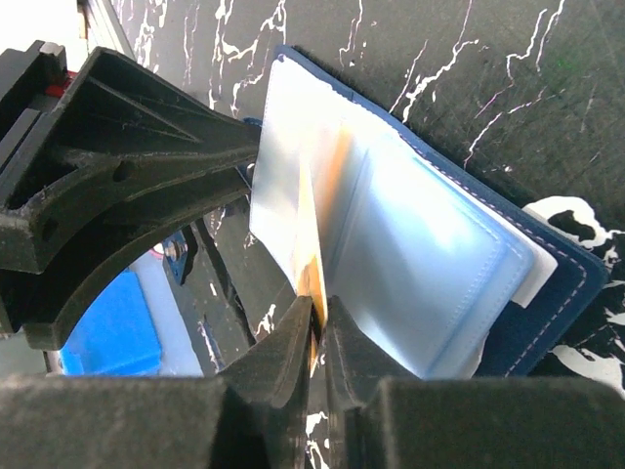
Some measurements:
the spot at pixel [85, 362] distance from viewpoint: 51.3cm
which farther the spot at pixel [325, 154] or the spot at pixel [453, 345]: the spot at pixel [325, 154]
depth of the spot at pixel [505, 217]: 10.9cm
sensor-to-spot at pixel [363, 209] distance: 14.4cm
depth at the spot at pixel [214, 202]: 20.6cm
